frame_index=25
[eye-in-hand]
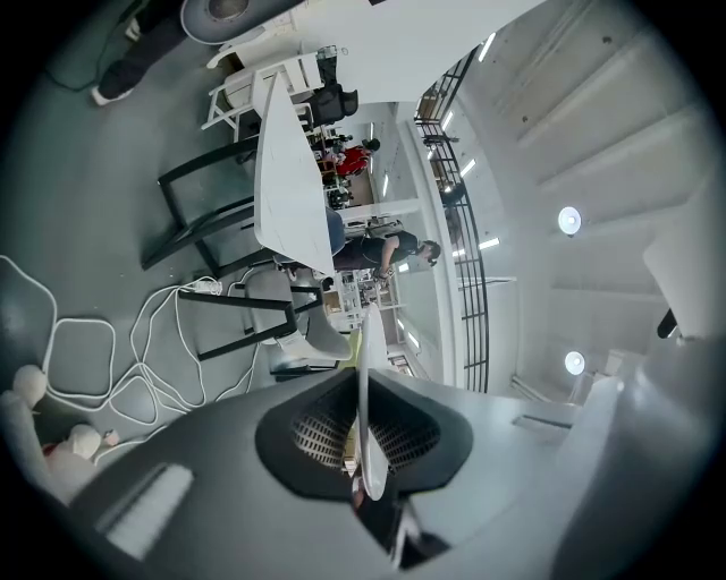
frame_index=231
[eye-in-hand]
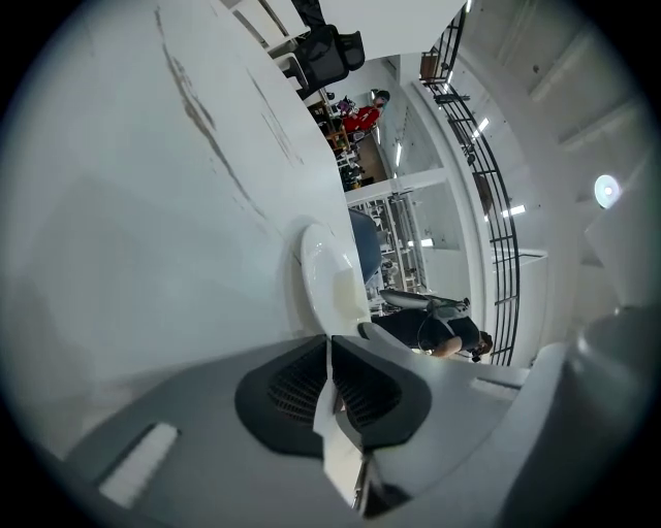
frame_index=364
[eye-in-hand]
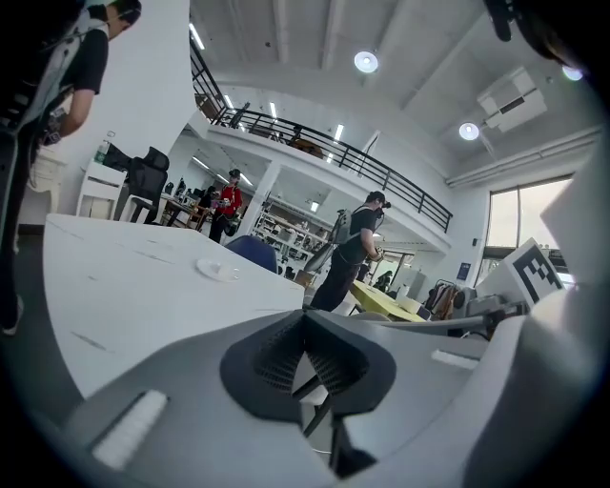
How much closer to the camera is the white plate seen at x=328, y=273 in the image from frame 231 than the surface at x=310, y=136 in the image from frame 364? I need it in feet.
10.2
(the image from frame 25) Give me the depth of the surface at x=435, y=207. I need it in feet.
10.7
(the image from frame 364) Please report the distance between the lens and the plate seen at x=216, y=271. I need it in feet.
1.4
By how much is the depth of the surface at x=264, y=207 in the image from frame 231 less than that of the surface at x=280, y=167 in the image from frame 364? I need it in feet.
10.1
